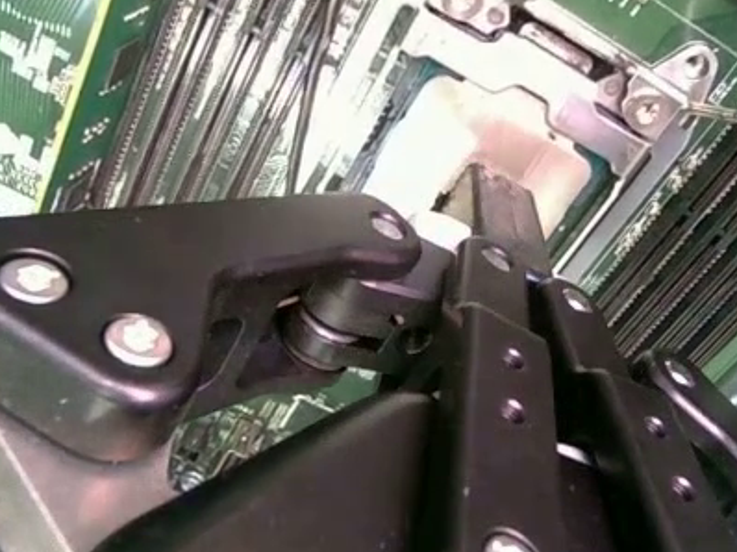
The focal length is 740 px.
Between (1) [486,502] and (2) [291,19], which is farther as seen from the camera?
(2) [291,19]

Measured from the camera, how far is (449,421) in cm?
8.2

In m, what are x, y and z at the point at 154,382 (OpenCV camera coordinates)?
(-0.020, 0.010, 0.071)

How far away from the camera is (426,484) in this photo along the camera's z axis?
77 millimetres

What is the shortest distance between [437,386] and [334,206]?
3.4 cm

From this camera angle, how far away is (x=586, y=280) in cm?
18.2

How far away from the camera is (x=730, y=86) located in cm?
15.4

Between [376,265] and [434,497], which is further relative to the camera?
[376,265]

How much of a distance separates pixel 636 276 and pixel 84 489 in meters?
0.14

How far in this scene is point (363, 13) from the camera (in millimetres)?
155

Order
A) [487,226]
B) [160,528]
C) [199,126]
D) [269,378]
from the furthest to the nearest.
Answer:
[199,126] → [487,226] → [269,378] → [160,528]

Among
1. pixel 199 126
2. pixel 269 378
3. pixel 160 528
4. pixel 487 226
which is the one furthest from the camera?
pixel 199 126

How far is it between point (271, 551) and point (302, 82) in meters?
0.12

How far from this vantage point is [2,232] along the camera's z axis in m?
0.08

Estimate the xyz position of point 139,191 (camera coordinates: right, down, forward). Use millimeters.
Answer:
(-55, -20, 181)

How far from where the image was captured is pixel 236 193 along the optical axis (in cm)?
18.0

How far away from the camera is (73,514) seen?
0.07m

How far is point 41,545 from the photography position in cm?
6.9

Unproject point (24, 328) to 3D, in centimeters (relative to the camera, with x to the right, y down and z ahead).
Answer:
(-3.1, 0.5, 7.0)

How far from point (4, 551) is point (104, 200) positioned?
12.1 cm

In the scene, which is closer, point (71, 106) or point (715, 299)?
point (71, 106)

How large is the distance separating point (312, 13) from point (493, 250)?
6.8 centimetres

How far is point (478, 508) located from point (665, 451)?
0.04 meters
